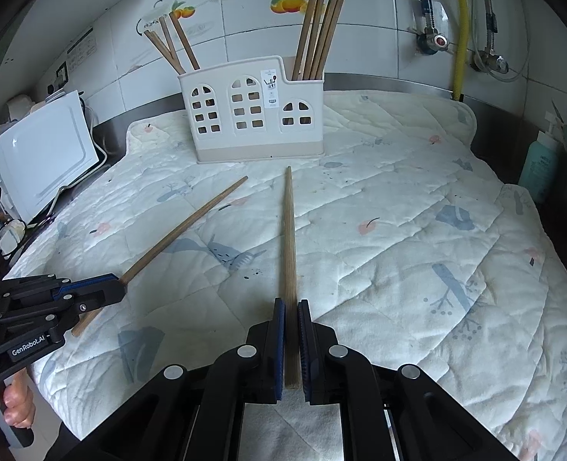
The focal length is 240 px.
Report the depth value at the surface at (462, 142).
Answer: ~34.5 cm
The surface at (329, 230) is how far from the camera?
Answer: ~18.6 cm
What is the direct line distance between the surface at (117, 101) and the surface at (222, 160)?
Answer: ~48.0 cm
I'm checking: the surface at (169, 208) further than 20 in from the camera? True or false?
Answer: False
